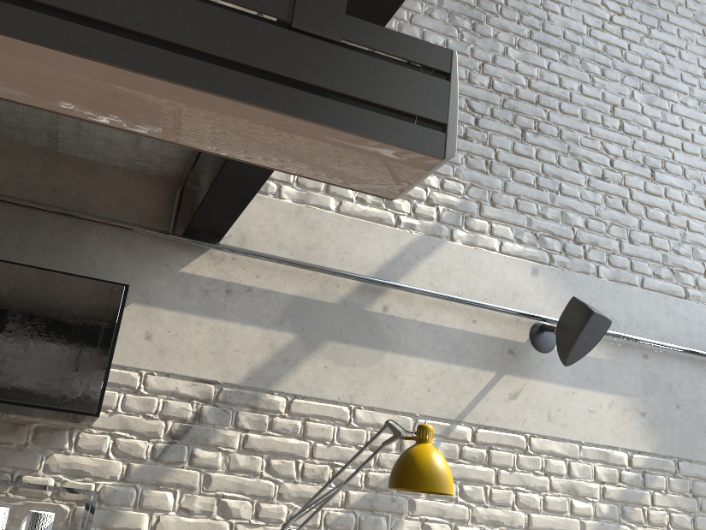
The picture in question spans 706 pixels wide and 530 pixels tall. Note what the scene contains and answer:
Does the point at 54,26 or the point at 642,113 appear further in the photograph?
the point at 642,113

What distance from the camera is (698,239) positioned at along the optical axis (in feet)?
13.1

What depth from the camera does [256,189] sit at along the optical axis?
8.01ft

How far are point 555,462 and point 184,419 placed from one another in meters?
1.61

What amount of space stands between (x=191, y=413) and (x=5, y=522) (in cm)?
69

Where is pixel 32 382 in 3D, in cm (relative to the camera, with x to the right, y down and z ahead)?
(-96, 35, 230)

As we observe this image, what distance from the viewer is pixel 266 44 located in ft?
2.12

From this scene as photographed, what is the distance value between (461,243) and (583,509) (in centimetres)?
125

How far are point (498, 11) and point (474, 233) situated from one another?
4.16ft

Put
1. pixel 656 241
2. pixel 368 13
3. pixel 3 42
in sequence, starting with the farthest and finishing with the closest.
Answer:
pixel 656 241, pixel 368 13, pixel 3 42

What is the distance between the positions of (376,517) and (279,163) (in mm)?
2496

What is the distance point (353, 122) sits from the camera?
0.66 meters

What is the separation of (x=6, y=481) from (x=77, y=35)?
2.05m

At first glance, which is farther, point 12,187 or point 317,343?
point 317,343

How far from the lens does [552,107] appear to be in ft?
12.6

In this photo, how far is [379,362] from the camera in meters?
3.15

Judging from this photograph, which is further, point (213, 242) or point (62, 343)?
point (213, 242)

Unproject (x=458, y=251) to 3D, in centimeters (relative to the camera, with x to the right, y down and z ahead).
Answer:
(48, -6, 342)

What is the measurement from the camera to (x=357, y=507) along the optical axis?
297cm

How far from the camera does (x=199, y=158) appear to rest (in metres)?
2.79

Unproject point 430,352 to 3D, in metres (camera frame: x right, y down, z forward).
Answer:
(0.33, 0.37, 3.24)

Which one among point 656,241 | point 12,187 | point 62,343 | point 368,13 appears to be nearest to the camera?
point 368,13

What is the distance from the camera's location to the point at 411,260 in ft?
10.9
